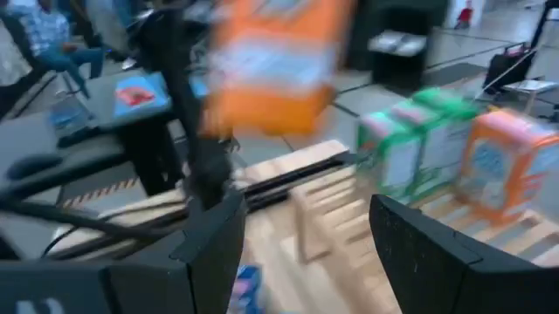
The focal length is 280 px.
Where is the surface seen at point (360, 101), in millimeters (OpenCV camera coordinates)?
(824, -605, 2997)

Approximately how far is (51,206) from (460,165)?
640 millimetres

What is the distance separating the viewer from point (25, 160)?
2.388ft

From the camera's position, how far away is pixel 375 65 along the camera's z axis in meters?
0.196

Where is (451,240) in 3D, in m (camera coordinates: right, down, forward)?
(0.041, 0.020, 0.068)

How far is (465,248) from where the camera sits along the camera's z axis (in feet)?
0.212

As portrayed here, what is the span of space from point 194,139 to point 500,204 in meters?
0.475

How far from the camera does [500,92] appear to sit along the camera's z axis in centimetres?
284.6

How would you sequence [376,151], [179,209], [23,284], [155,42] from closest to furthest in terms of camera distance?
[23,284] → [376,151] → [155,42] → [179,209]

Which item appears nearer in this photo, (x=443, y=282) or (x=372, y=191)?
(x=443, y=282)

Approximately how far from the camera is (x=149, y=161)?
85.9 cm

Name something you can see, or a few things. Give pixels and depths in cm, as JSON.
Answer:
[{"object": "held box", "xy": [272, 60], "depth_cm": 9.8}, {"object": "green box", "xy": [410, 149], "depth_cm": 31.8}, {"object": "shelf", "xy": [323, 209], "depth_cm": 39.8}]

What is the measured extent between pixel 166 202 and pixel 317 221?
17.36 inches

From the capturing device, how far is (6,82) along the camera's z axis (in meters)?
3.162

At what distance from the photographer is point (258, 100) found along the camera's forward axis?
0.100 m

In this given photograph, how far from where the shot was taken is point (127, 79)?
103.4 cm

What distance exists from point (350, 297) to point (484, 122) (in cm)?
32.5

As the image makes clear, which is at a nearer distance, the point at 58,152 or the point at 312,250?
the point at 312,250
